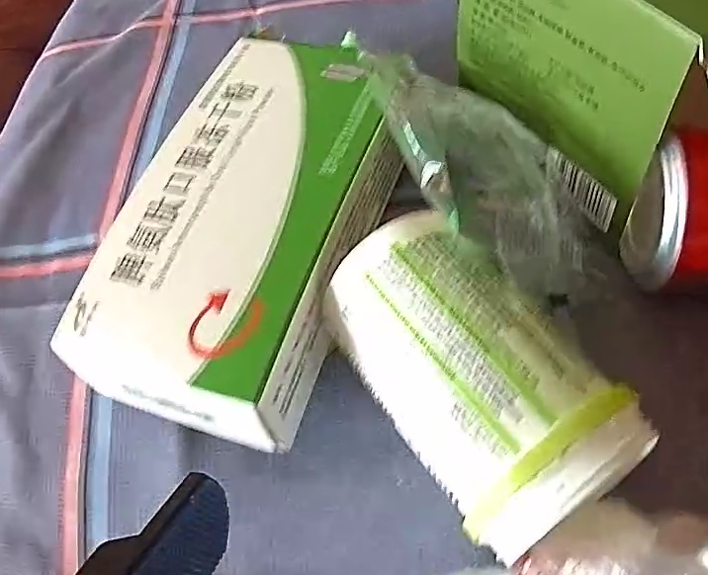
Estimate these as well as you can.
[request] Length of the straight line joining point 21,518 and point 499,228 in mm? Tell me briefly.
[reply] The distance from point 21,518 to point 499,228 is 182 mm.
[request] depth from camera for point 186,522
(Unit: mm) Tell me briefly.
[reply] The depth of point 186,522 is 95 mm.
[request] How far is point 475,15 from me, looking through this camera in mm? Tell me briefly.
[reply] From the lens, point 475,15 is about 200 mm away.
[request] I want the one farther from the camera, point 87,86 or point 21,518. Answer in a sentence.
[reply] Of point 87,86 and point 21,518, the one sitting further away is point 87,86.
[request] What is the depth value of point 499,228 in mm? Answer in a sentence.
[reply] The distance from the camera to point 499,228 comes out to 166 mm.
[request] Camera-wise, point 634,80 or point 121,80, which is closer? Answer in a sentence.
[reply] From the camera's viewpoint, the closer of point 634,80 and point 121,80 is point 634,80.
